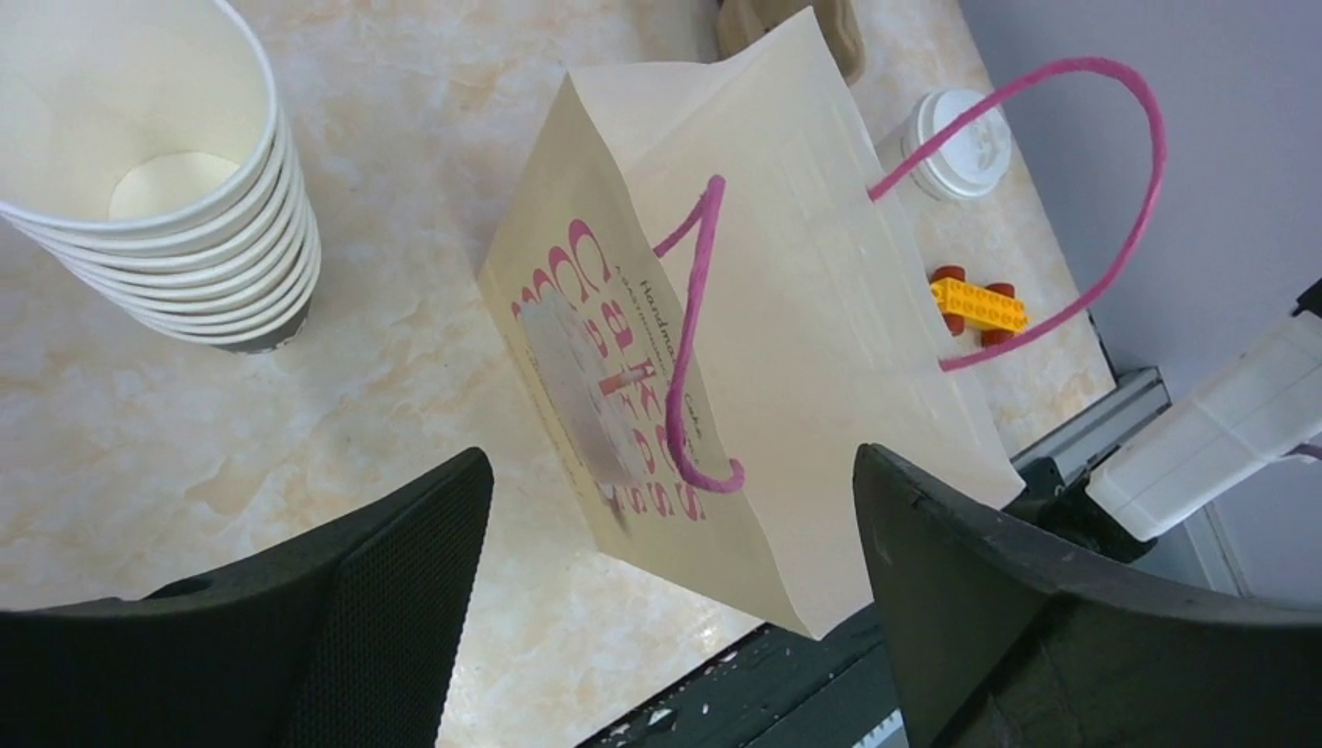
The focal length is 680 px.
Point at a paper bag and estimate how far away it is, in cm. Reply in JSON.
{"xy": [819, 381], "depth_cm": 27.1}
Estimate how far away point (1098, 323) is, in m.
0.781
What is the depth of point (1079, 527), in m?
0.498
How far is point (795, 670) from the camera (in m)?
0.516
